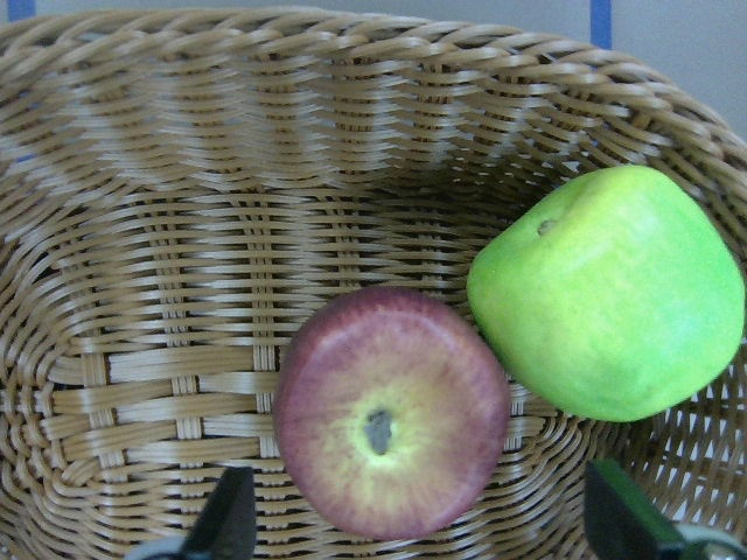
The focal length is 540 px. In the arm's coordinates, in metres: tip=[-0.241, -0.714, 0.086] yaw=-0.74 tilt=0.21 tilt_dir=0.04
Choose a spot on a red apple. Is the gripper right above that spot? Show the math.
Red apple: at (391, 411)
Going straight down, the gripper lands at: (415, 475)
Error right in the image ≈ -0.008 m
Error up in the image ≈ 0.021 m
Image right, in the arm's axes = (cos(yaw), sin(yaw)) = (cos(-0.74), sin(-0.74)) = (0.738, -0.674)
Image up, in the arm's axes = (-sin(yaw), cos(yaw)) = (0.674, 0.738)
Move = error right · image right + error up · image up = -0.008 · (0.738, -0.674) + 0.021 · (0.674, 0.738) = (0.008, 0.021) m
Goal = tip + move = (-0.241, -0.714) + (0.008, 0.021) = (-0.233, -0.693) m
Length of the move = √(0.008² + 0.021²) = 0.022 m
Lined up (within 0.02 m)? 0.022 ≥ 0.02, so no
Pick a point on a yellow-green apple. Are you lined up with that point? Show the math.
Yellow-green apple: at (607, 293)
Going straight down, the gripper lands at: (415, 475)
Error right in the image ≈ 0.058 m
Error up in the image ≈ 0.053 m
Image right, in the arm's axes = (cos(yaw), sin(yaw)) = (cos(-0.74), sin(-0.74)) = (0.738, -0.674)
Image up, in the arm's axes = (-sin(yaw), cos(yaw)) = (0.674, 0.738)
Move = error right · image right + error up · image up = 0.058 · (0.738, -0.674) + 0.053 · (0.674, 0.738) = (0.079, 0.000) m
Goal = tip + move = (-0.241, -0.714) + (0.079, 0.000) = (-0.162, -0.714) m
Length of the move = √(0.079² + 0.000²) = 0.079 m
Lined up (within 0.02 m)? 0.079 ≥ 0.02, so no
